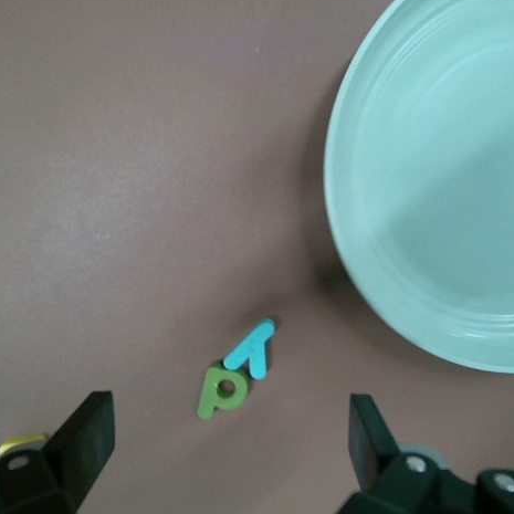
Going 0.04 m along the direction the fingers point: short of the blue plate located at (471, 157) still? yep
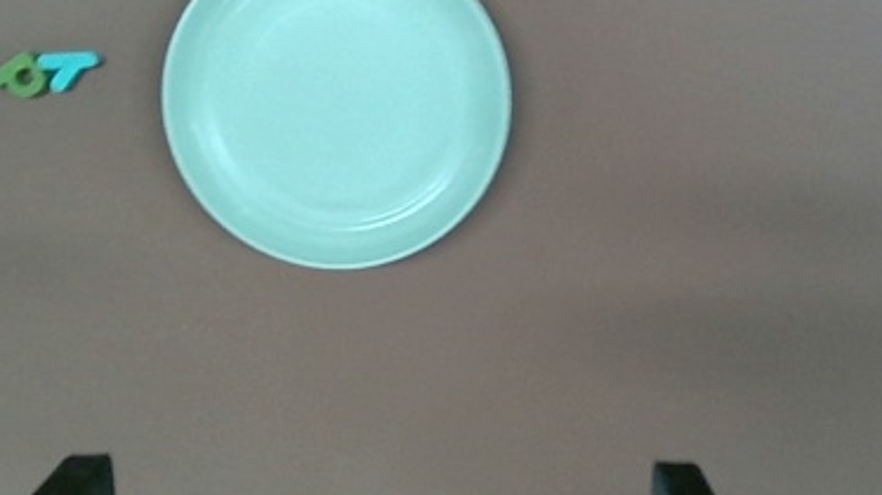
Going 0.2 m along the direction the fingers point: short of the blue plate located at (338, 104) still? yep
